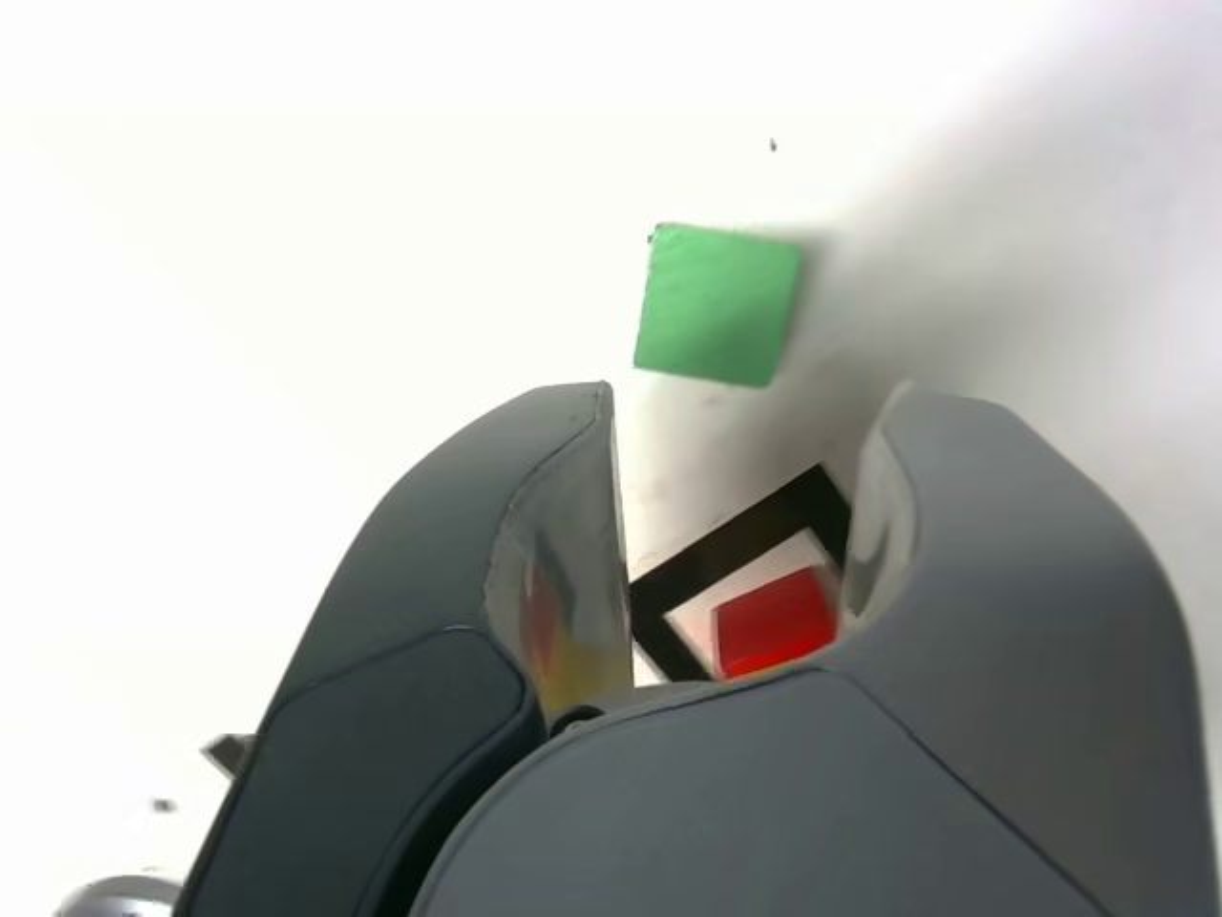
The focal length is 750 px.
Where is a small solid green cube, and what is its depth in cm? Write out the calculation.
Pixel: (718, 287)
Edges: (705, 377), (729, 234)
Span in the image = sqrt((729 - 705)**2 + (377 - 234)**2) = 145 px
Physical span ~ 3.9 cm
Distance from the camera = focal length * physical span / span in the image = 750 * 3.9 / 145 = 20.2 cm
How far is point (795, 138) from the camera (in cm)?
22.4
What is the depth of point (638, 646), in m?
0.288
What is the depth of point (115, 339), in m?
0.266
